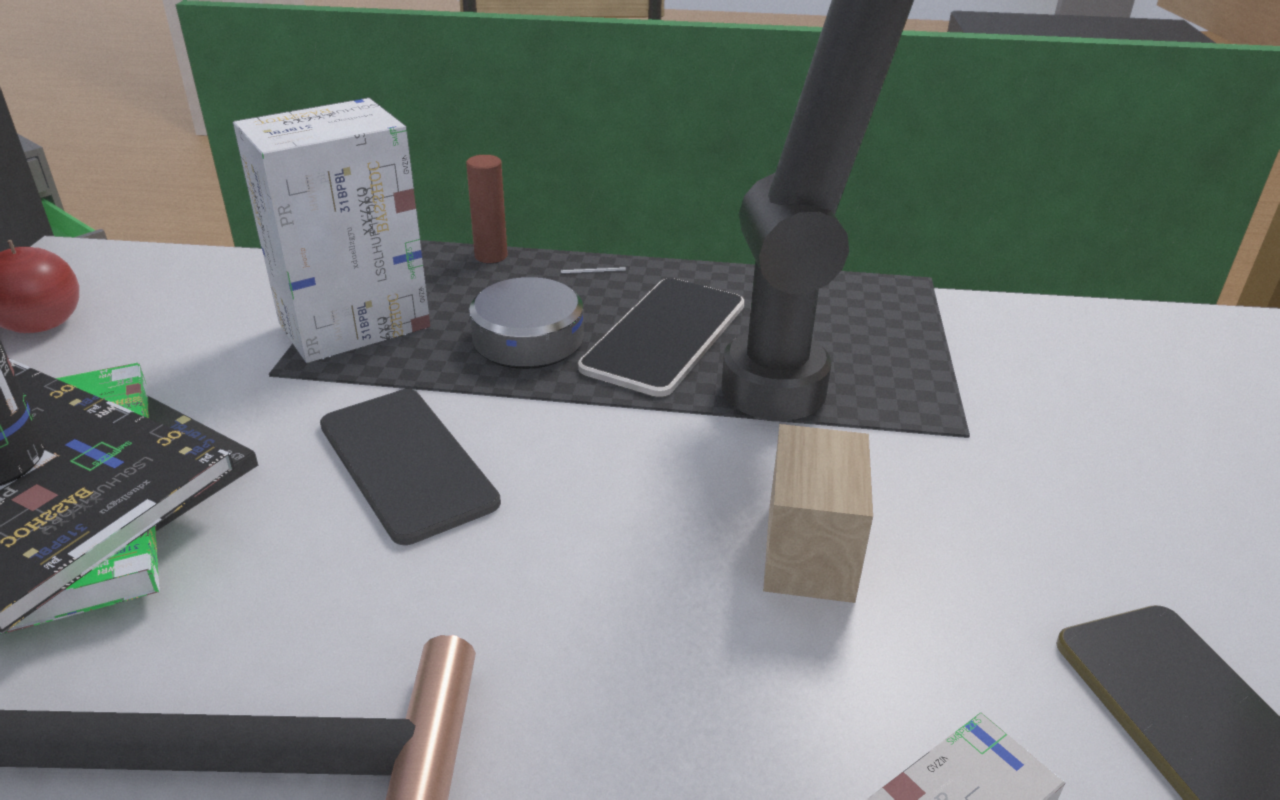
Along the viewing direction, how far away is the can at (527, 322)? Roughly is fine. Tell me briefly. That's 28in.
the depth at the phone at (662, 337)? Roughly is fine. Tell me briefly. Its depth is about 30in.
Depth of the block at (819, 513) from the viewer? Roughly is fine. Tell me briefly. About 20in from the camera.
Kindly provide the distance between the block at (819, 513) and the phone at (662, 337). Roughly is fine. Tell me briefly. Roughly 11in in a straight line.
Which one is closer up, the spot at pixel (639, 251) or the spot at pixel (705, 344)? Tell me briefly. The spot at pixel (705, 344) is closer.
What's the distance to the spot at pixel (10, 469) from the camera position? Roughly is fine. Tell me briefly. 21in.
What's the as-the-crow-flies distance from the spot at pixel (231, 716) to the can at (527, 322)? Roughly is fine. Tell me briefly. Best guess: 14in.
